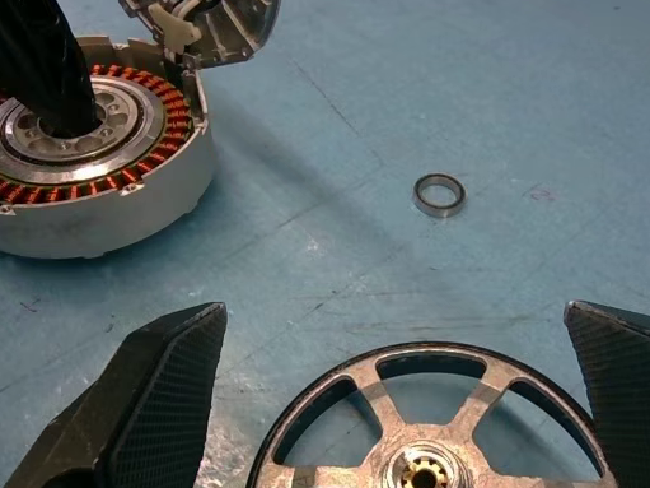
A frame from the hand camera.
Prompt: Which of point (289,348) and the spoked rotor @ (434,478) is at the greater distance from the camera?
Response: point (289,348)

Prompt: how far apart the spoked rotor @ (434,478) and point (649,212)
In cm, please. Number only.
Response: 15.9

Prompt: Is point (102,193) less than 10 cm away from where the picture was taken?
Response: no

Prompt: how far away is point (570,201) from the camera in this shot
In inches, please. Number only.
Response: 8.1

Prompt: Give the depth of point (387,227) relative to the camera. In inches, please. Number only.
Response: 7.6

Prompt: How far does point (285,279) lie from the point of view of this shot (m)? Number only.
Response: 0.177

